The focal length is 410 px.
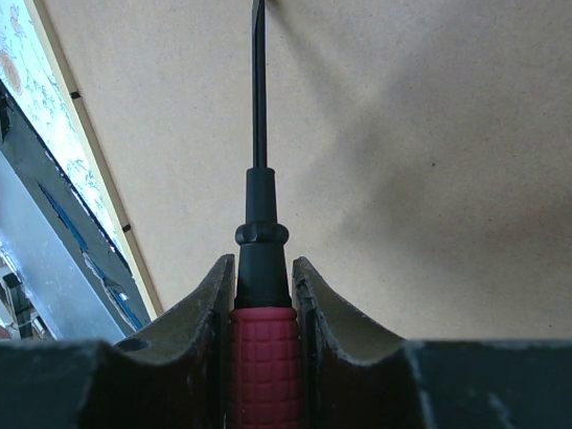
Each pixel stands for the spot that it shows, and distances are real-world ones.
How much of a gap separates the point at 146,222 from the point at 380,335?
228mm

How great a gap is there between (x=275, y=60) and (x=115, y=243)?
10.56 inches

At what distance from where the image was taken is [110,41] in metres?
0.22

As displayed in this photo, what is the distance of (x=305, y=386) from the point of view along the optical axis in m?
0.11

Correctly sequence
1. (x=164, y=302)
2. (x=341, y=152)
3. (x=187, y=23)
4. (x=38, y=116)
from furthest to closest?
1. (x=38, y=116)
2. (x=164, y=302)
3. (x=187, y=23)
4. (x=341, y=152)

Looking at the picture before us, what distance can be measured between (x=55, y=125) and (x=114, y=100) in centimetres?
13.8

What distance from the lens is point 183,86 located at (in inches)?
7.54

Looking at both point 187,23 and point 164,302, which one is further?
point 164,302

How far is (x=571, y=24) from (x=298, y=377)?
10.5 cm

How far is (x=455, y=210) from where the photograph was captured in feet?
0.42

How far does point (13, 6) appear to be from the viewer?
0.986ft

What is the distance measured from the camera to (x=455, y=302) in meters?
0.14

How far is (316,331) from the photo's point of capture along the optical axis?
0.09m

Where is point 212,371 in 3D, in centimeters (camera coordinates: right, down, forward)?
(-1.5, 3.1, 8.1)

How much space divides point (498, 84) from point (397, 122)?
30 mm

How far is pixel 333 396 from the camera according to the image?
6.5cm

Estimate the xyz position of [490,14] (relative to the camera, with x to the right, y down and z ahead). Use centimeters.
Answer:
(5.0, -4.9, 10.2)

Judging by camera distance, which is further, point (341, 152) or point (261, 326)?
point (341, 152)

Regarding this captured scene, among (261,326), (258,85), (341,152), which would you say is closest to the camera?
(261,326)

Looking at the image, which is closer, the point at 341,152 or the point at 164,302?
the point at 341,152

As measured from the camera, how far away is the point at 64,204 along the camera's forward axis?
0.41 meters

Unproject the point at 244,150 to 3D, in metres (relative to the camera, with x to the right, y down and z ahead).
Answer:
(-0.019, -0.029, 0.182)
